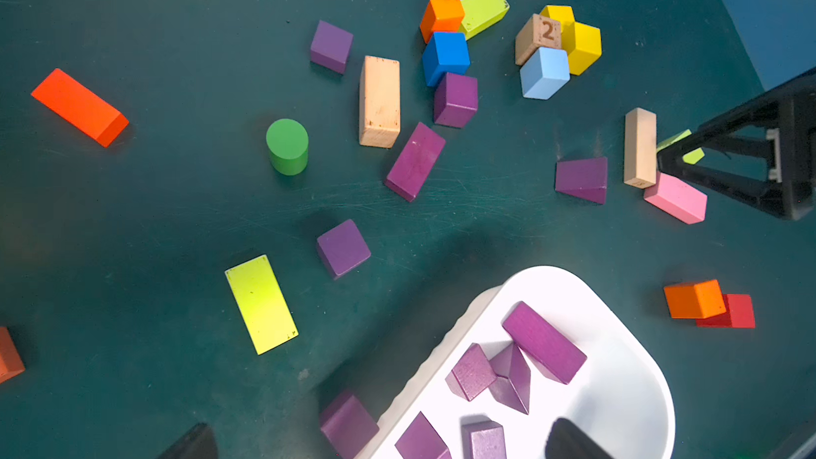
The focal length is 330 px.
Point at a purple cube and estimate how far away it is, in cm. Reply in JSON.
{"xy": [331, 42], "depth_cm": 27.4}
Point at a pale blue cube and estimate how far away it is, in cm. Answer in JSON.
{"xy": [546, 73], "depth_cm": 30.2}
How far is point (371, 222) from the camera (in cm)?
27.5
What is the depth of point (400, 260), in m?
0.28
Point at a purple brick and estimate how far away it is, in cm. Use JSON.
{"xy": [410, 170], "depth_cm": 27.4}
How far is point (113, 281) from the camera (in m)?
0.23
